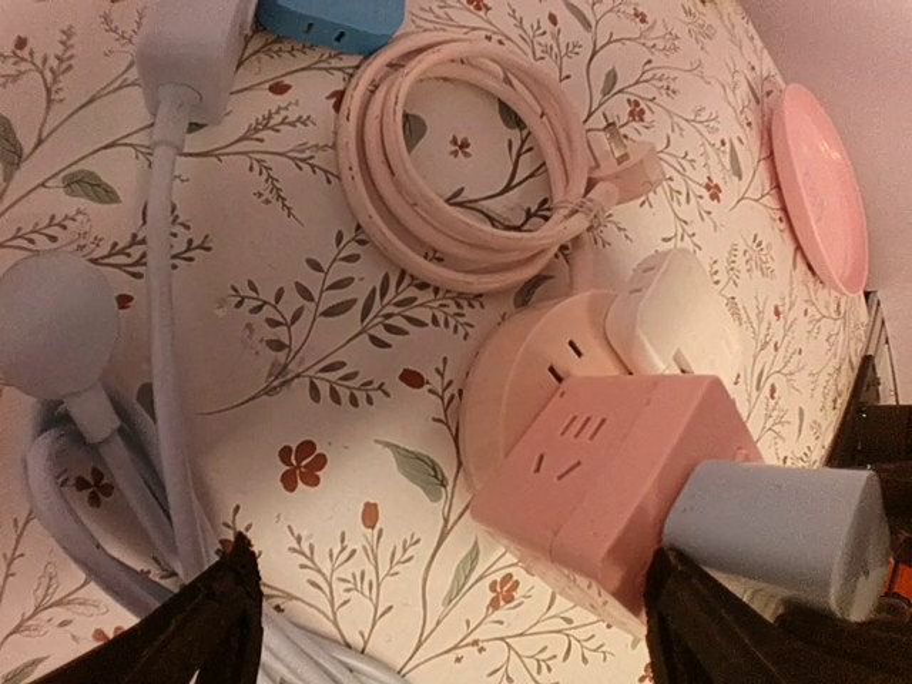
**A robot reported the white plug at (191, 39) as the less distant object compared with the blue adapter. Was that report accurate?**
yes

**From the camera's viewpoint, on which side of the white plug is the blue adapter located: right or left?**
right

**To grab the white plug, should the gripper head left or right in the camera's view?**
left

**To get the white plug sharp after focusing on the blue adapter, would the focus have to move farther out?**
no

